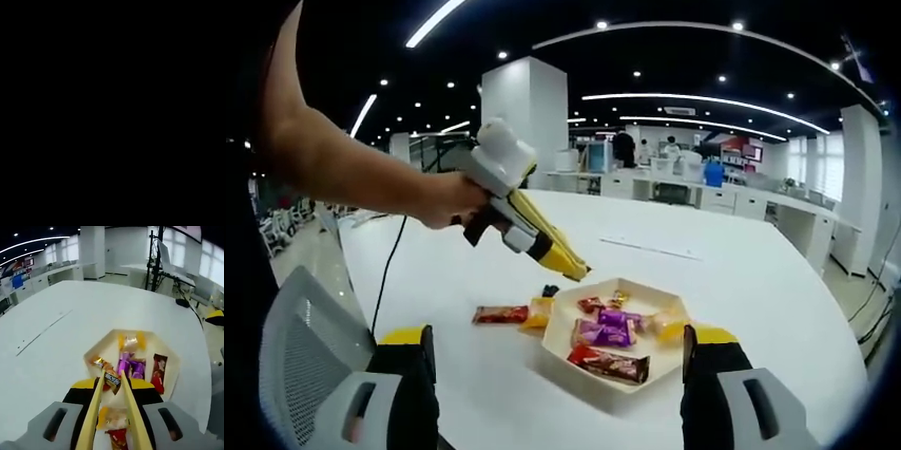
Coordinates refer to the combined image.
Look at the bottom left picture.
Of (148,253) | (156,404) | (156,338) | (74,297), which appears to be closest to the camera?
(156,404)

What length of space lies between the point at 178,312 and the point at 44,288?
7.952 feet

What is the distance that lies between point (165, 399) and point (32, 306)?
76.8 centimetres

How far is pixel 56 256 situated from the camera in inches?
145.53

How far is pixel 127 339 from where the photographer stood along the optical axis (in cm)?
26.5

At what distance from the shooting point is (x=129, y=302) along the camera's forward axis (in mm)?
478

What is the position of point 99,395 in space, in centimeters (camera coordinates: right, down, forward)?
(-1.0, 4.6, 7.5)

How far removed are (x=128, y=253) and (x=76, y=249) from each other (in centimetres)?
229.5

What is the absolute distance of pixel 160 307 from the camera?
0.461 metres

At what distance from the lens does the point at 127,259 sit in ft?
11.243

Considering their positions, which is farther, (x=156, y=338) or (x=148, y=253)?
(x=148, y=253)

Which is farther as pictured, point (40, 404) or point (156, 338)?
point (156, 338)

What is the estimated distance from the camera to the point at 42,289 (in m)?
1.727

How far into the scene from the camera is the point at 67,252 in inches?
136.18

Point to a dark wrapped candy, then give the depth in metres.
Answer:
(112, 380), 0.123 metres

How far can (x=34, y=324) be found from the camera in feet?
1.203

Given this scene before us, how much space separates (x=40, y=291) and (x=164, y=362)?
103.5cm

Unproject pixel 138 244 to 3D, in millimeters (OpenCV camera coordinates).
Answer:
(1070, -3605, 2796)
